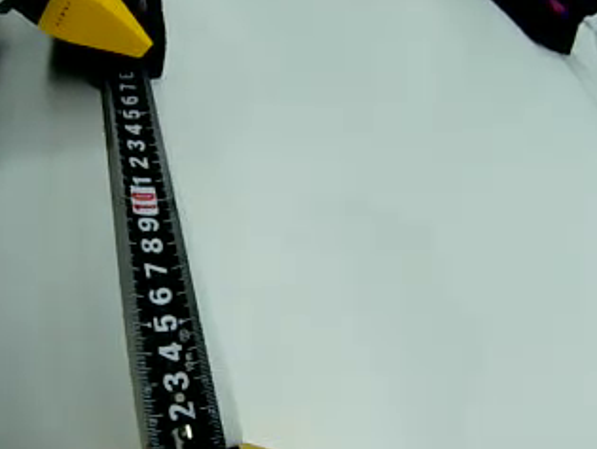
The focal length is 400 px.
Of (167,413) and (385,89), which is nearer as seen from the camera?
(167,413)

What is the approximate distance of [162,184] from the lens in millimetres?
151

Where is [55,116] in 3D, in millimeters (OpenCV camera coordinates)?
(-119, -58, 170)

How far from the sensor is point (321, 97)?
0.198 metres

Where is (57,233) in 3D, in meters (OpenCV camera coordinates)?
(-0.095, 0.003, 0.139)

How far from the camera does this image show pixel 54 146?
161mm

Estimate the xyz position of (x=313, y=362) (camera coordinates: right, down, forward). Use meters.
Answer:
(0.007, 0.049, 0.138)

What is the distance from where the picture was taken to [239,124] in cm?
18.0

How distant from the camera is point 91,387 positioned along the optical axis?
11.6 centimetres

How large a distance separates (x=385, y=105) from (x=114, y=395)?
0.186 meters

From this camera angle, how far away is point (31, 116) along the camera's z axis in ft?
0.552

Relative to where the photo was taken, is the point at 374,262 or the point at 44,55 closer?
the point at 374,262

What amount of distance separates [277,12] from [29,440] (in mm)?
260

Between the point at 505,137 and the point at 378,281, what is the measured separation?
139 mm

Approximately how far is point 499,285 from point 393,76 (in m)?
0.126

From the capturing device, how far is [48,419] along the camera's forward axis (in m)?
0.107

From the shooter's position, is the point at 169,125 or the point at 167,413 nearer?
the point at 167,413

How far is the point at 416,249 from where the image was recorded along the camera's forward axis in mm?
169

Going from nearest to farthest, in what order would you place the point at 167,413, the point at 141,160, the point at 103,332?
the point at 167,413
the point at 103,332
the point at 141,160

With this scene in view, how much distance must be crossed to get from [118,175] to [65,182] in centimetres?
2.8

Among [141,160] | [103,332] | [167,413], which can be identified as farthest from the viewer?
[141,160]

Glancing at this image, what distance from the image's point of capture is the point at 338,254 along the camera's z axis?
0.522ft

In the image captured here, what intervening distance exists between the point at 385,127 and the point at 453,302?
9.0cm
